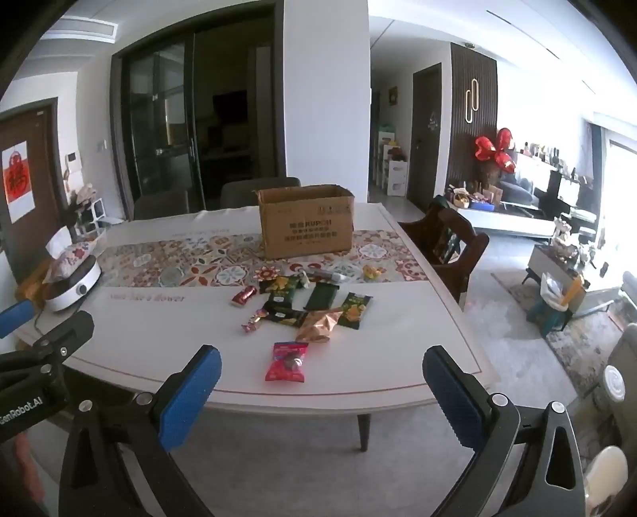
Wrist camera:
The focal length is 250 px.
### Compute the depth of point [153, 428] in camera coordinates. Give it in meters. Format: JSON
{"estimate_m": 0.05}

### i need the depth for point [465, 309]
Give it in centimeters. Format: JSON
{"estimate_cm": 145}

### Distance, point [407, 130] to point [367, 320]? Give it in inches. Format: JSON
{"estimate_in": 151}

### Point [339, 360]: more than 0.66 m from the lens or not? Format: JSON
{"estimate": false}

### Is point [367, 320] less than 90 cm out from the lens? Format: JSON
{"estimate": true}

